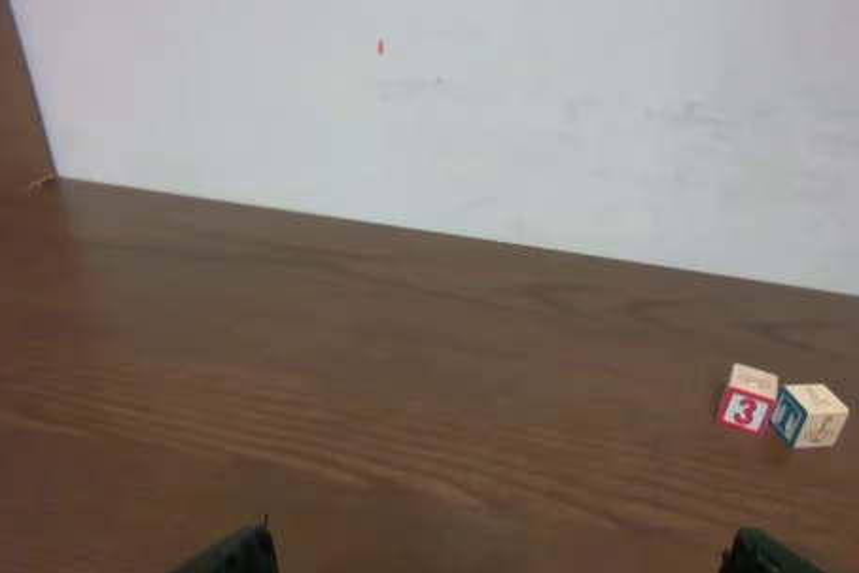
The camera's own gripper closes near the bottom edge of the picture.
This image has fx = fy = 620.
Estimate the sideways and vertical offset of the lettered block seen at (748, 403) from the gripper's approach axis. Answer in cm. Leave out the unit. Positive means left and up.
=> [-15.5, -13.4]
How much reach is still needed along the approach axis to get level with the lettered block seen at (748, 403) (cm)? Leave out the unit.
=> 26.0
